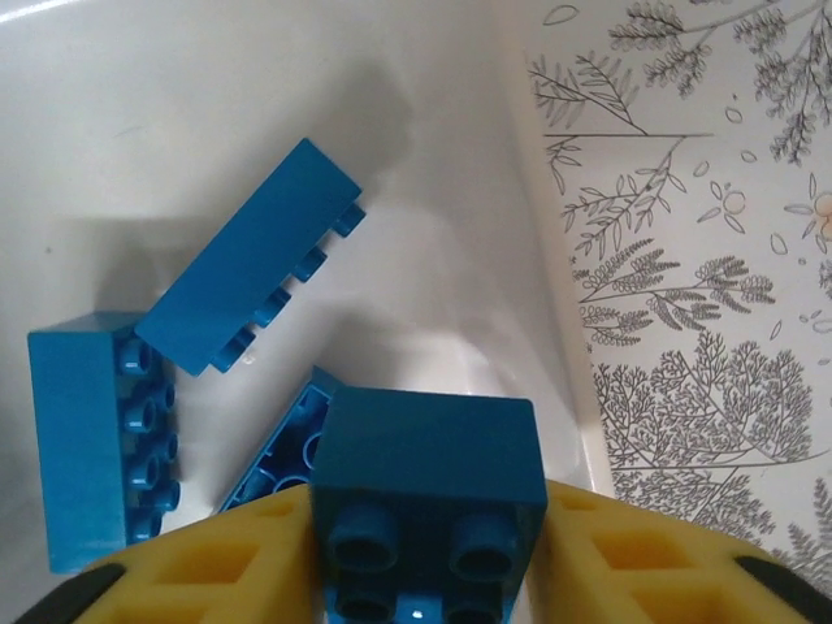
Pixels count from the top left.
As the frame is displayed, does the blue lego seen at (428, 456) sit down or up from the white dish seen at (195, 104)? down
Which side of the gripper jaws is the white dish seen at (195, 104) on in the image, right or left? left
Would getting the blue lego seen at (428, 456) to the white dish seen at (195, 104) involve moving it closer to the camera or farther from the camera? farther
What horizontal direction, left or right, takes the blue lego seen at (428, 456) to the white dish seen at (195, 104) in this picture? left
